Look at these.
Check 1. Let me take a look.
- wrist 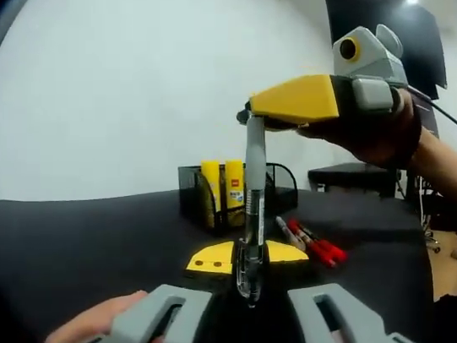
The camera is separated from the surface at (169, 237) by 250 mm.
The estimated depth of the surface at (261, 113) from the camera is 85 mm.
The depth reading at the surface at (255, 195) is 94 mm.
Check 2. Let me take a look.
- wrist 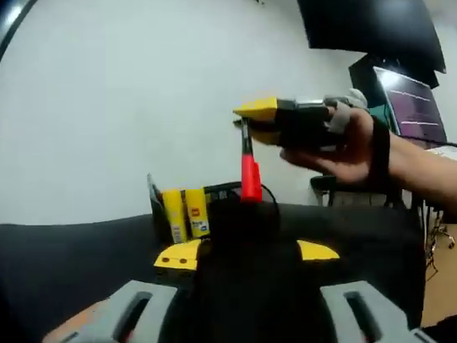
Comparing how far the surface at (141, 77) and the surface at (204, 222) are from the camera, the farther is the surface at (141, 77).
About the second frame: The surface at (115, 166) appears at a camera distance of 506 mm.
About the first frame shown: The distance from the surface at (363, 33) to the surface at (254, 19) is 1044 mm.
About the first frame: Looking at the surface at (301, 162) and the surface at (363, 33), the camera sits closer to the surface at (363, 33).
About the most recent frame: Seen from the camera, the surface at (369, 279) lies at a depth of 119 mm.
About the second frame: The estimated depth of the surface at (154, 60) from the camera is 568 mm.
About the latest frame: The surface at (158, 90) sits 590 mm from the camera.
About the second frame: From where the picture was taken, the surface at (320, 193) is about 1144 mm away.
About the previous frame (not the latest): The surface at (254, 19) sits 781 mm from the camera.
